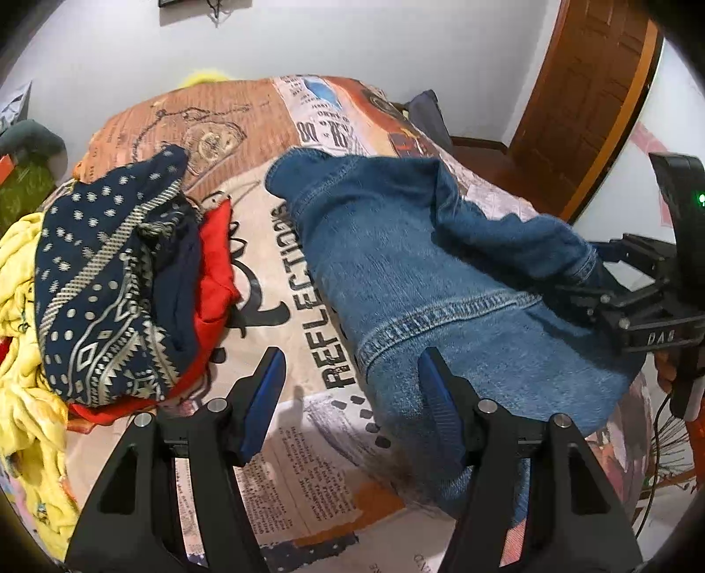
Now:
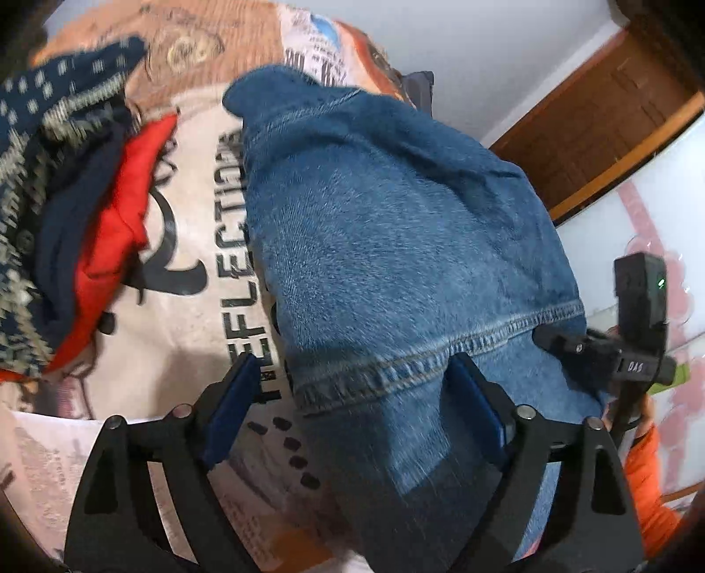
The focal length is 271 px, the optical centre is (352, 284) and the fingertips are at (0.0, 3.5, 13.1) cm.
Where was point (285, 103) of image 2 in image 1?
[311, 182]
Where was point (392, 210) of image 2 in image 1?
[397, 233]
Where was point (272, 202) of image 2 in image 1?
[320, 249]
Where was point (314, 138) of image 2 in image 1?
[336, 200]
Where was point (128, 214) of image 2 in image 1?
[221, 279]
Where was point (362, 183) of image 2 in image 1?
[374, 221]
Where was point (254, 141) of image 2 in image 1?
[298, 213]
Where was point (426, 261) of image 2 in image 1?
[427, 259]
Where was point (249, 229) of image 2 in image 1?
[311, 273]
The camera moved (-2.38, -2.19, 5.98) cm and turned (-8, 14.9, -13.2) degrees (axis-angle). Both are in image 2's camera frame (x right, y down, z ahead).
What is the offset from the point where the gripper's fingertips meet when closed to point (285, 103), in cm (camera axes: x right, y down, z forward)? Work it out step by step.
Match in image 1: (311, 182)
Lens distortion: too large to triangulate
Depth ≈ 12.9 cm
Right of the camera ≈ -3.9 cm
Down from the camera ≈ -10.6 cm
Offset = (right, down, depth) - fingertips = (-3.9, -10.6, 12.9) - (0.0, 3.5, 13.1) = (-3.9, -14.1, -0.2) cm
Would the fingertips close on that exact spot? no
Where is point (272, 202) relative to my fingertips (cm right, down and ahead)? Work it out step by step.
Match in image 1: (320, 249)
Lens distortion: too large to triangulate
Depth ≈ 12.8 cm
Right of the camera ≈ -4.0 cm
Down from the camera ≈ -4.1 cm
Offset = (right, down, depth) - fingertips = (-4.0, -4.1, 12.8) - (0.0, 3.5, 13.1) = (-4.0, -7.6, -0.3) cm
Would the fingertips close on that exact spot? no
